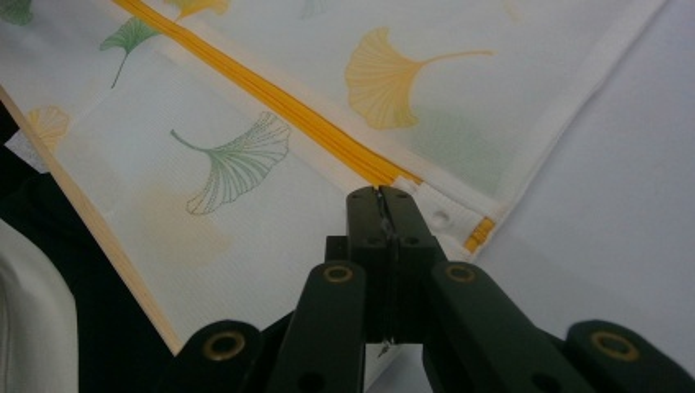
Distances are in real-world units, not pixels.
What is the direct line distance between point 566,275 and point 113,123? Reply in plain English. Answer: Close to 213mm.
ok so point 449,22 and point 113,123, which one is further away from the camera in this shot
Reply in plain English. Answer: Point 113,123 is deeper.
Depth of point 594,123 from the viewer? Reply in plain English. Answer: Looks like 125mm.
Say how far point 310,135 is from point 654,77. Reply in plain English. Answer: Somewhere around 129mm.
